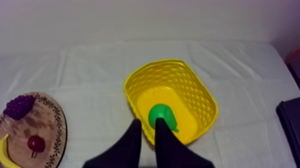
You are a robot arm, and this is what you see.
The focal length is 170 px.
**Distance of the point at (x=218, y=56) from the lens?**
60.8 centimetres

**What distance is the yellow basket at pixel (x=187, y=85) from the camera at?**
46.0 centimetres

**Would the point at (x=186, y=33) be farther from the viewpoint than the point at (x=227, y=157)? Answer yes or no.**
yes

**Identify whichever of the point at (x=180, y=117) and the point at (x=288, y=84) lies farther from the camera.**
the point at (x=288, y=84)

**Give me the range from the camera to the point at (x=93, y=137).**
42.1 centimetres

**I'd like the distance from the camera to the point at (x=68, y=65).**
55.8 centimetres

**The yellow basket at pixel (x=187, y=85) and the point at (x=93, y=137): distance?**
28.5 centimetres

